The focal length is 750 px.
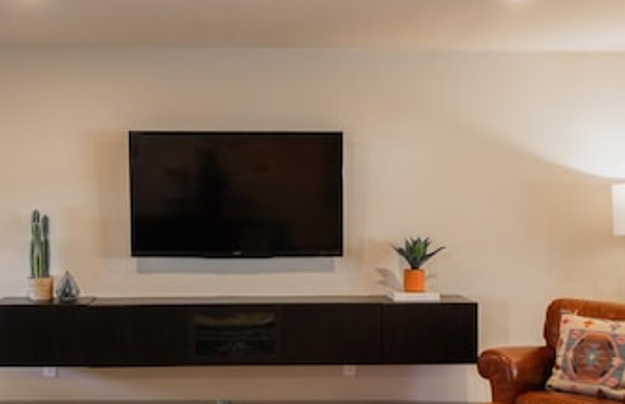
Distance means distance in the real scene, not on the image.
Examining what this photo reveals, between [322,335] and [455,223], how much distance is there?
1.21 metres

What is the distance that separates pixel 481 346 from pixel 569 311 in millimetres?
1055

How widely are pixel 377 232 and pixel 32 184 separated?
2.27 metres

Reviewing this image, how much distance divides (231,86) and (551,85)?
2117 mm

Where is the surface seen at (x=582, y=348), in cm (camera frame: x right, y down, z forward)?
(132, 73, 388)

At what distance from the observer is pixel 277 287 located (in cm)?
492

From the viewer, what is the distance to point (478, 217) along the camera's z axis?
5.13 meters

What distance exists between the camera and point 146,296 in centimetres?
477

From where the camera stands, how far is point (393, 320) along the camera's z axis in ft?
15.2

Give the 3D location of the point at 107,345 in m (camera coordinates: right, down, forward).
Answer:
(-1.23, 0.86, 4.38)

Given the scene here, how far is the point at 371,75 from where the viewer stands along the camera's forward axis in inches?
199

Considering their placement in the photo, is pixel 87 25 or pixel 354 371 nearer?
pixel 87 25

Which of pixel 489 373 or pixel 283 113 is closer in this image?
pixel 489 373

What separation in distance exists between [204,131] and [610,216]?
274cm

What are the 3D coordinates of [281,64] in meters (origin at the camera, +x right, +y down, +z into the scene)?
(-0.21, -0.90, 4.95)

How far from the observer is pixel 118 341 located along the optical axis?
14.4ft

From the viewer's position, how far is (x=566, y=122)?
5.22 m

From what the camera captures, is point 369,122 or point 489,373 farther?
point 369,122

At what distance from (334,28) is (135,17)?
1145mm

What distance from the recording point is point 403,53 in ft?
16.6

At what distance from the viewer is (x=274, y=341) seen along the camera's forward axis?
4.57m
